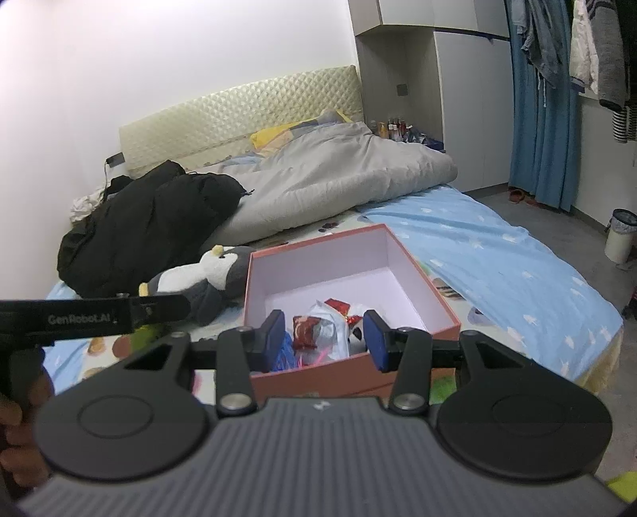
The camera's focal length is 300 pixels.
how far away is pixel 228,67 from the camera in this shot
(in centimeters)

The depth is 178.1 centimeters.

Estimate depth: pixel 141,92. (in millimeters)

That's 1697 millimeters.

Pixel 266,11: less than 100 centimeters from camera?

Nope.

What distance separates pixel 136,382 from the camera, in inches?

Estimated at 2.2 inches.

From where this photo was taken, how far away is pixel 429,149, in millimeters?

Estimated at 1120 millimeters.

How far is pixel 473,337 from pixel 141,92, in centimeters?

That's roughly 245.8 centimeters.

